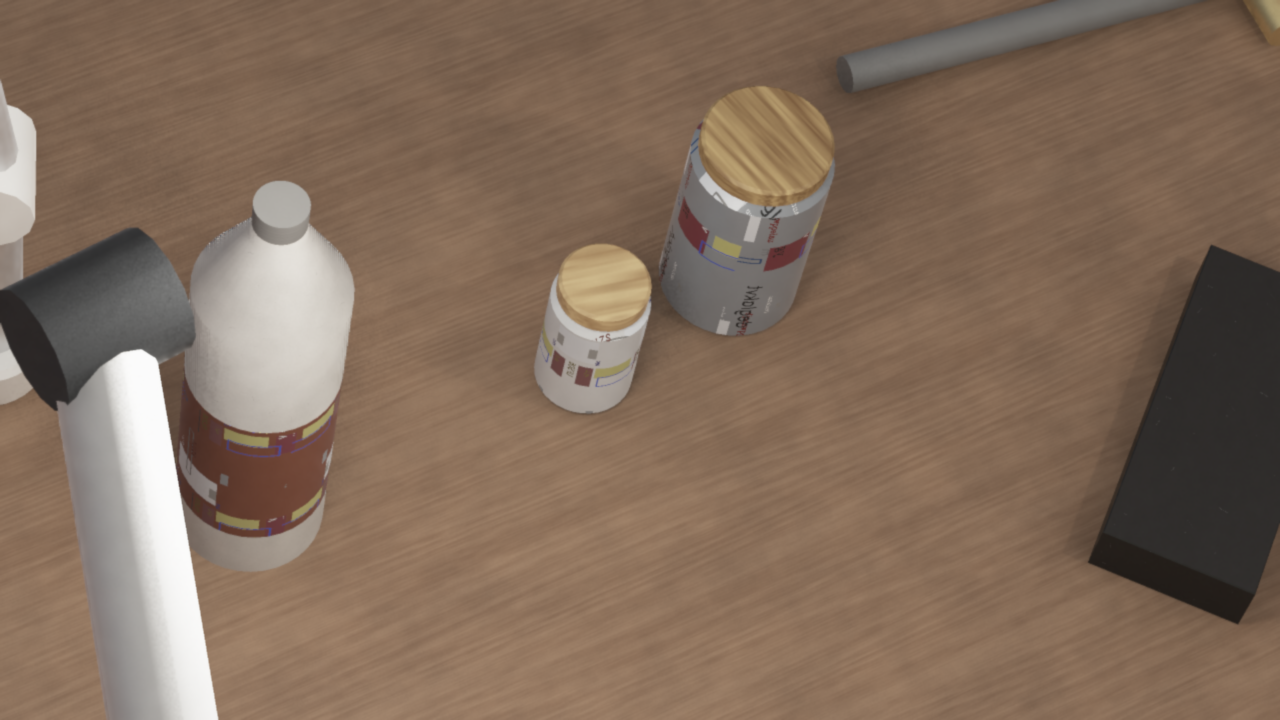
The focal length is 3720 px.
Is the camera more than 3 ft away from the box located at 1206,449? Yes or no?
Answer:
Yes.
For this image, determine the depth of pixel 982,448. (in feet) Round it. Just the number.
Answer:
8
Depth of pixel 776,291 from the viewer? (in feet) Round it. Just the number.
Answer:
7
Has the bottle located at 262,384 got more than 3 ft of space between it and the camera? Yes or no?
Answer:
Yes.
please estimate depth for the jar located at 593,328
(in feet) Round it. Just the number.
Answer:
7
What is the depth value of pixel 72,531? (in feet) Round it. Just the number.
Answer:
7
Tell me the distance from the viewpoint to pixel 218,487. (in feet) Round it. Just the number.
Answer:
7
